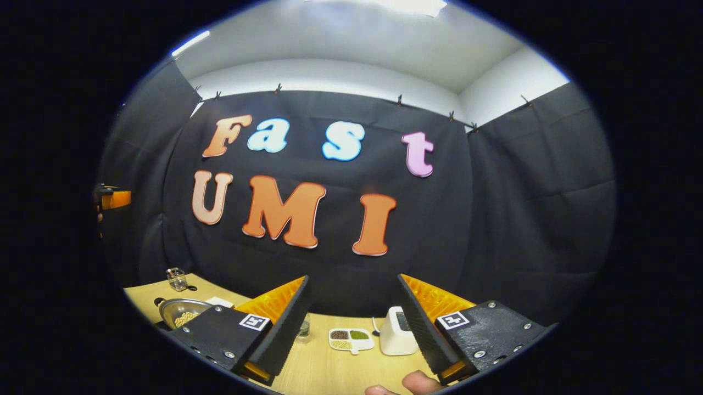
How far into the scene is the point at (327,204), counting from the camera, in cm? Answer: 73.3cm
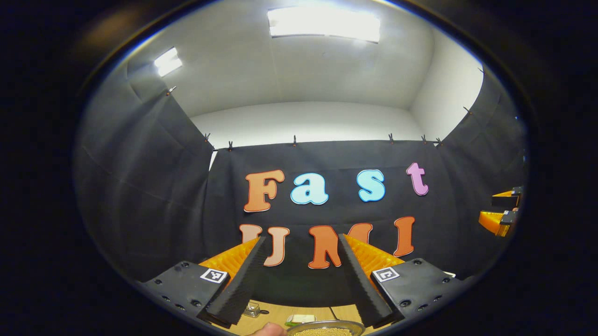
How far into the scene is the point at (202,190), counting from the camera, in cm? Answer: 86.7cm
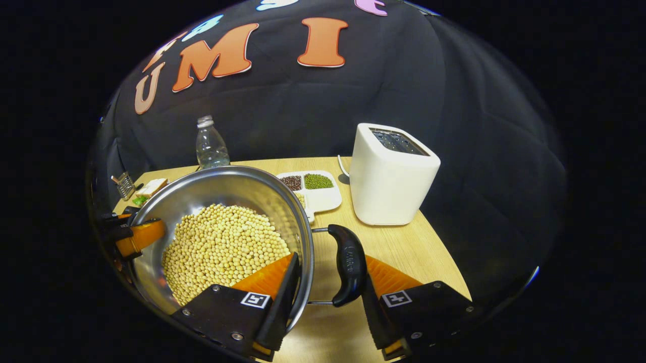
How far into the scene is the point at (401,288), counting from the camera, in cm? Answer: 7.0cm
